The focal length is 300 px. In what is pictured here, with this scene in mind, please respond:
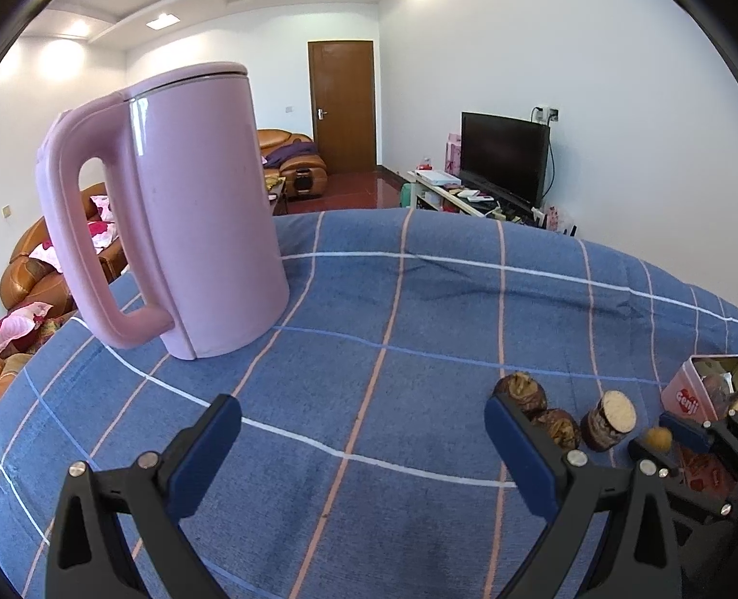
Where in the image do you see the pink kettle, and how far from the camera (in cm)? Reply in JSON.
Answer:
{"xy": [197, 215], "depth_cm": 16.0}

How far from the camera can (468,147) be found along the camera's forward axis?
168.9 cm

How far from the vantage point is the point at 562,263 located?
226 mm

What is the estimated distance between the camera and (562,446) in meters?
0.123

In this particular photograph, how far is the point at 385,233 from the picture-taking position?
0.883 feet

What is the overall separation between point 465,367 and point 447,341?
27 millimetres

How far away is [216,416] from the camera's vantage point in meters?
0.084

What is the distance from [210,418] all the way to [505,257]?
0.246 metres

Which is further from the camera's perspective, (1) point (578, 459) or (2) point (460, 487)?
(2) point (460, 487)

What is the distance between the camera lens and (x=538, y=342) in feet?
0.689

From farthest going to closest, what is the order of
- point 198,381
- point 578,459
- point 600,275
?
point 600,275 → point 198,381 → point 578,459

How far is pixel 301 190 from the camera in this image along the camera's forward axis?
2.896 metres

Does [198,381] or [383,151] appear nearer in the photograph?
[198,381]

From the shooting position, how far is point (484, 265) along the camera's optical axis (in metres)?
0.240

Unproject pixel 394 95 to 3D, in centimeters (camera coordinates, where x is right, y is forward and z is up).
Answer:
(32.8, 297.1, 249.7)

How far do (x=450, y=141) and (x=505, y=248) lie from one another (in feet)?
6.958

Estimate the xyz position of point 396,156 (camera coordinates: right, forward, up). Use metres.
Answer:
(0.350, 3.355, 1.776)

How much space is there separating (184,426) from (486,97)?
87.41 inches
